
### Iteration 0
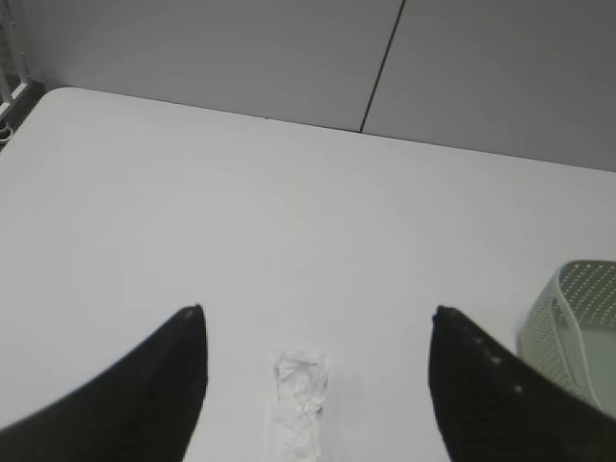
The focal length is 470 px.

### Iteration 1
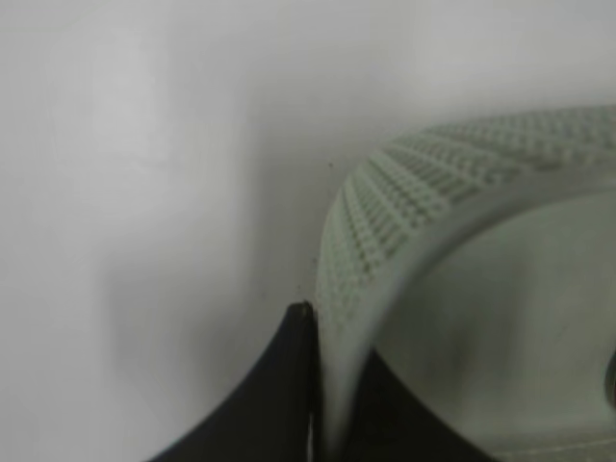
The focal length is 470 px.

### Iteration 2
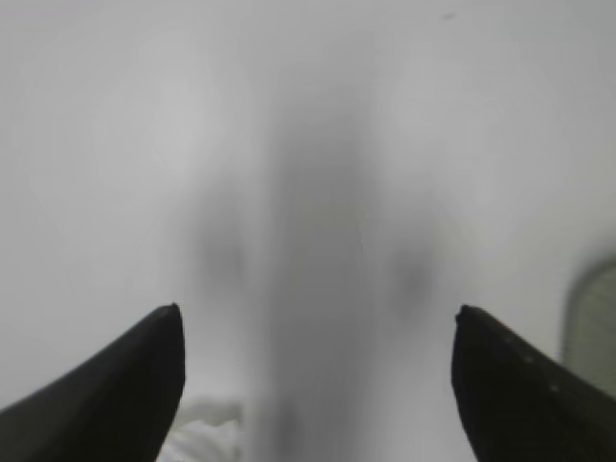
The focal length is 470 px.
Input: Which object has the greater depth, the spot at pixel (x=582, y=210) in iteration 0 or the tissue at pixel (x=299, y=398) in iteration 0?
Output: the spot at pixel (x=582, y=210) in iteration 0
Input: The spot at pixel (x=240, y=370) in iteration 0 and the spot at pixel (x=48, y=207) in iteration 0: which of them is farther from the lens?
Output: the spot at pixel (x=48, y=207) in iteration 0
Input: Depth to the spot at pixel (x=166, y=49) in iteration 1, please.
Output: 14.6 cm
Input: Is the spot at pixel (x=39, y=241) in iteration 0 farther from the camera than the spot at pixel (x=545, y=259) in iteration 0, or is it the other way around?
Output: the spot at pixel (x=545, y=259) in iteration 0
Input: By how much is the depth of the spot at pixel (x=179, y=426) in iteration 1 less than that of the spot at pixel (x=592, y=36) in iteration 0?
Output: 33.2 cm
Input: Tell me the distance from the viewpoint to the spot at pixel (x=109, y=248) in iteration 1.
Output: 15.7 cm
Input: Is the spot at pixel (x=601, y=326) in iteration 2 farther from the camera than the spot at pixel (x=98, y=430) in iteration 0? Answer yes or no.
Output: yes
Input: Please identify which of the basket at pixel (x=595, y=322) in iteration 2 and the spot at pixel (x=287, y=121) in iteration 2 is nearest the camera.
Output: the spot at pixel (x=287, y=121) in iteration 2
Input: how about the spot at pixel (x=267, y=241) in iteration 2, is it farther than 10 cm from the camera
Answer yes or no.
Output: yes
